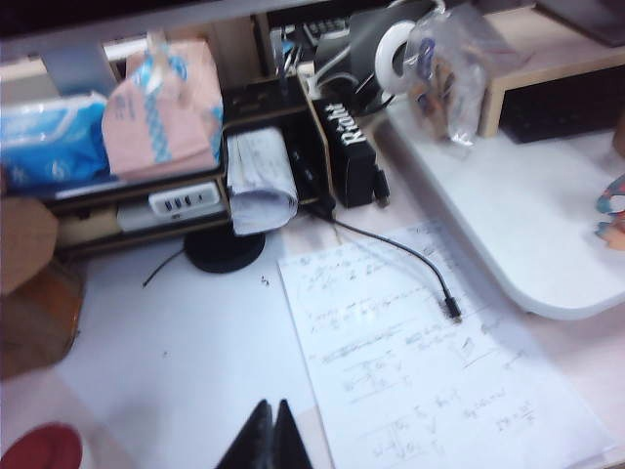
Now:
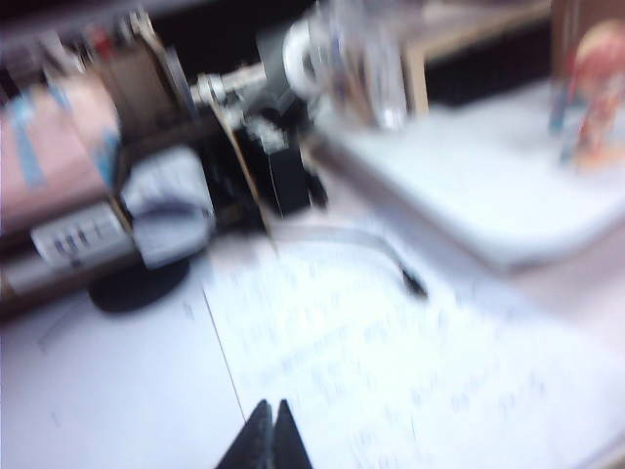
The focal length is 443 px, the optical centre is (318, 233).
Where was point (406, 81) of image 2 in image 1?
[484, 109]
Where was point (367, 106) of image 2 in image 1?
[443, 122]
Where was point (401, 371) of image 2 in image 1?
[432, 380]
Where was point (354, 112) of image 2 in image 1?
[430, 124]
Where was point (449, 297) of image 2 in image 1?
[477, 326]
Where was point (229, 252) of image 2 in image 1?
[298, 230]
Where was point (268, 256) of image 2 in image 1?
[332, 245]
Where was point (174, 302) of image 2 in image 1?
[252, 269]
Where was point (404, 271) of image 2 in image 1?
[447, 295]
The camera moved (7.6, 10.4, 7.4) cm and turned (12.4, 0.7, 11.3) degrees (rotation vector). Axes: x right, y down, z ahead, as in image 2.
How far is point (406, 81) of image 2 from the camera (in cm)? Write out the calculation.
Match in image 1: (484, 109)
Lens distortion: small
Without the rotation = (484, 109) rotated by (-12.4, -0.7, -11.3) degrees = (454, 180)
Shift in y = 180 - 81 = 99 px
Pixels from centre = 180 - 233 = -53 px
Depth = (focal length * move down - pixels from centre * move ahead) / shift = (443 * 10.4 - (-53) * 7.4) / 99 = (4607.2 - (-392.2)) / 99 = 4999.4 / 99 = 50.5 cm
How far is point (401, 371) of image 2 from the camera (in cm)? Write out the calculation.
Match in image 1: (432, 380)
Lens distortion: small
Without the rotation = (432, 380) rotated by (-12.4, -0.7, -11.3) degrees = (476, 467)
Shift in y = 467 - 371 = 96 px
Pixels from centre = 467 - 233 = 234 px
Depth = (focal length * move down - pixels from centre * move ahead) / shift = (443 * 10.4 - 234 * 7.4) / 96 = (4607.2 - 1731.6) / 96 = 2875.6 / 96 = 30.0 cm
